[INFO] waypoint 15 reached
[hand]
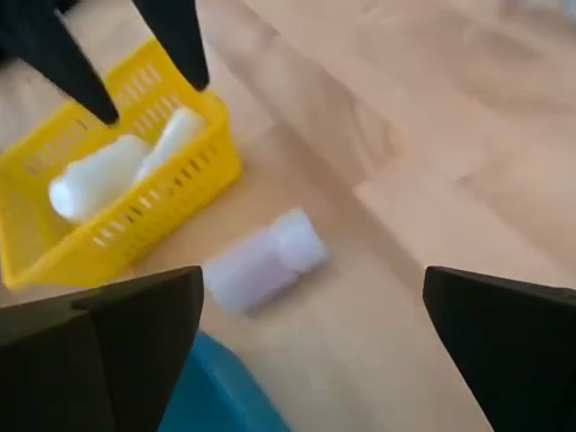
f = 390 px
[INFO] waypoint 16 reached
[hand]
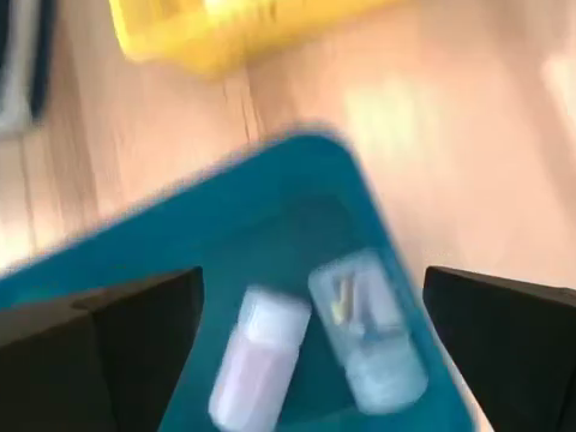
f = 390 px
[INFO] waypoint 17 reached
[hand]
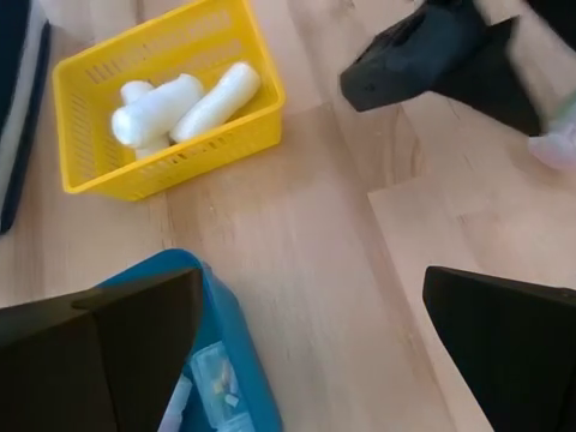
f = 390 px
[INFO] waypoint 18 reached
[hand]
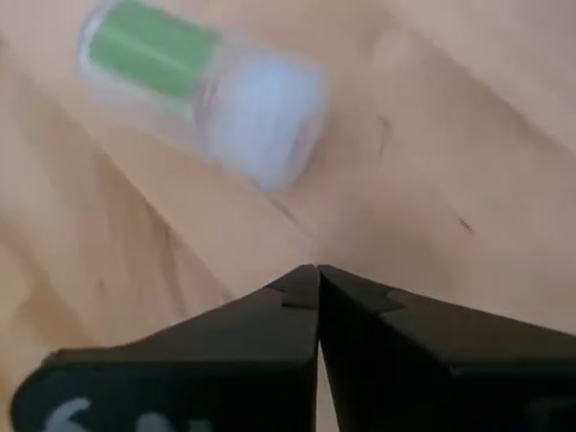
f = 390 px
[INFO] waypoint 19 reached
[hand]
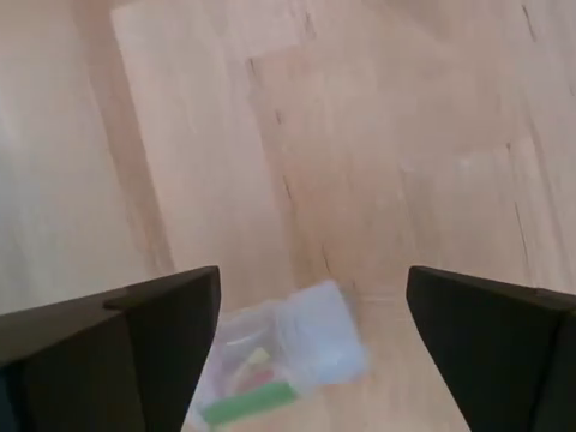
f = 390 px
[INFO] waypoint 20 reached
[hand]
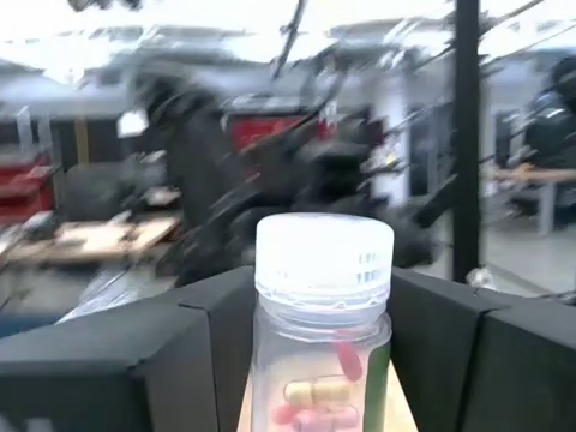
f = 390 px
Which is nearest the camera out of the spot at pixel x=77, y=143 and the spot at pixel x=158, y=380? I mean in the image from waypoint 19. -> the spot at pixel x=158, y=380
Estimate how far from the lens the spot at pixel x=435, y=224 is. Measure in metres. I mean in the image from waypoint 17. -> 0.248 m
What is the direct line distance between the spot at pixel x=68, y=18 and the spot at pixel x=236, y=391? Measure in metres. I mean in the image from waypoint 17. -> 0.394 m
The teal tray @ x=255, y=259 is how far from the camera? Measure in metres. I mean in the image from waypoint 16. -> 0.211 m
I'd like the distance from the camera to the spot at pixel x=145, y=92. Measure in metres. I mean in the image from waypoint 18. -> 0.112 m
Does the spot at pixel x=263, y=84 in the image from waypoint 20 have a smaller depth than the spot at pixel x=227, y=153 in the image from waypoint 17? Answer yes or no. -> no
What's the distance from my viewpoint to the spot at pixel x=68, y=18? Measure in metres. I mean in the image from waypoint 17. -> 0.387 m
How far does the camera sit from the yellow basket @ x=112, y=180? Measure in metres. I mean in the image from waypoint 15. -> 0.236 m
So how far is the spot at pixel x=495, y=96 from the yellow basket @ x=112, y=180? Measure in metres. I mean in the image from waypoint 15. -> 0.235 m
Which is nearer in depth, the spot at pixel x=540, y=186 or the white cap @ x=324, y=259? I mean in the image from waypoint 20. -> the white cap @ x=324, y=259
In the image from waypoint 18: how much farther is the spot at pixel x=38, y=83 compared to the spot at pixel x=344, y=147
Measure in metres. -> 0.022 m
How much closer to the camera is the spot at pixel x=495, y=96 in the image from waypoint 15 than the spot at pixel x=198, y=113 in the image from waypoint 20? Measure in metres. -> 0.232 m
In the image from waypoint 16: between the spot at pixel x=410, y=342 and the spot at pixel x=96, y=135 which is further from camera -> the spot at pixel x=96, y=135
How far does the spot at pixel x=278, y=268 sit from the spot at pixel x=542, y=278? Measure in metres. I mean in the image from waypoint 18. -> 0.064 m
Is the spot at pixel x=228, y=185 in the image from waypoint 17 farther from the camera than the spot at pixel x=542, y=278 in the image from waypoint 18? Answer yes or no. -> yes
